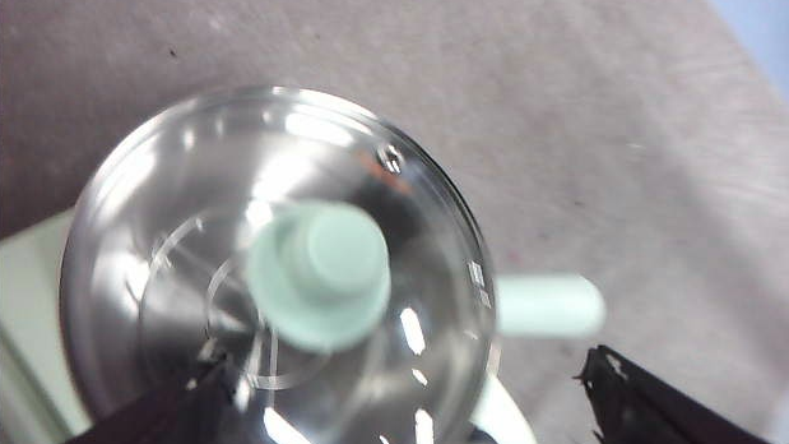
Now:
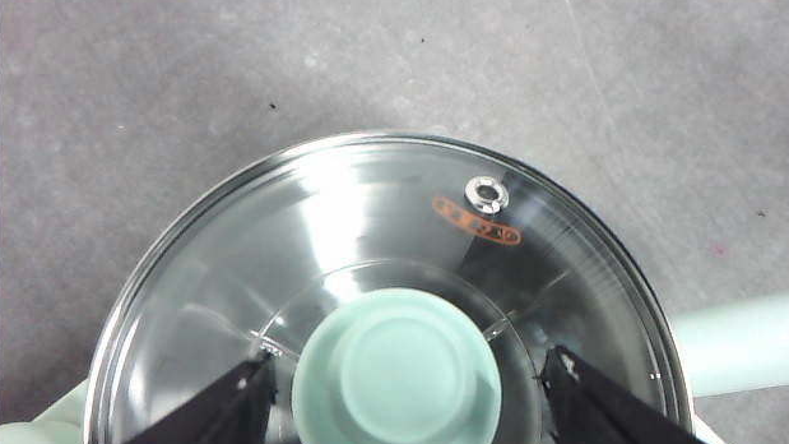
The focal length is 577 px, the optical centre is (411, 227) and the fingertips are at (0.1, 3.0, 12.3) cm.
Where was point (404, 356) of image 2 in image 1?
[347, 236]
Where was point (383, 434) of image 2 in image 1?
[331, 281]
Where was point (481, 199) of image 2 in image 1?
[388, 161]
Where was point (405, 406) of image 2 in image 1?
[346, 265]
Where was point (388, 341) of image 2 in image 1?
[339, 225]
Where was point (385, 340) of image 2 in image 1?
[337, 224]
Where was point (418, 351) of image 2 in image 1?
[356, 235]
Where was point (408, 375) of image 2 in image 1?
[349, 248]
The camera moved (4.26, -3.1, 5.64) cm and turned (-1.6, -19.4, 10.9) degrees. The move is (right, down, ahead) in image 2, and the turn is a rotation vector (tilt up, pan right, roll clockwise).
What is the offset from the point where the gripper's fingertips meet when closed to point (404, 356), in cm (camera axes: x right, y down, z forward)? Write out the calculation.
Same point in image 1: (347, 236)
Lens distortion: small
With the camera's turn undone = (347, 236) rotated by (1.6, 19.4, -10.9) degrees = (545, 213)
Disparity in y = 213 - 356 = -143 px
Pixels from centre = 213 - 227 = -14 px
Depth = (focal length * move down - pixels from centre * move ahead) / disparity = (577 * (-3.1) - (-14) * 5.64) / (-143) = (-1788.7 - (-78.96)) / (-143) = -1709.74 / (-143) = 12.0 cm
Right of the camera = (x - centre x) * depth / focal length = (404 - 411) * 12.0 / 577 = -0.1 cm
Down from the camera = (y - centre y) * depth / focal length = (356 - 227) * 12.0 / 577 = 2.7 cm
Offset = (right, down, depth) - fingertips = (-0.1, 2.7, 12.0) - (0.1, 3.0, 12.3) = (-0.2, -0.3, -0.3) cm
Would the fingertips close on that exact spot? yes
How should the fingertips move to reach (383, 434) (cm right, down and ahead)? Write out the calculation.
Same point in image 1: (331, 281)
Lens distortion: small
With the camera's turn undone = (331, 281) rotated by (1.6, 19.4, -10.9) degrees = (538, 261)
Disparity in y = 261 - 434 = -173 px
Pixels from centre = 261 - 227 = 34 px
Depth = (focal length * move down - pixels from centre * move ahead) / disparity = (577 * (-3.1) - 34 * 5.64) / (-173) = (-1788.7 - 191.76) / (-173) = -1980.46 / (-173) = 11.4 cm
Right of the camera = (x - centre x) * depth / focal length = (383 - 411) * 11.4 / 577 = -0.6 cm
Down from the camera = (y - centre y) * depth / focal length = (434 - 227) * 11.4 / 577 = 4.1 cm
Offset = (right, down, depth) - fingertips = (-0.6, 4.1, 11.4) - (0.1, 3.0, 12.3) = (-0.7, 1.1, -0.9) cm
Would the fingertips close on that exact spot? yes
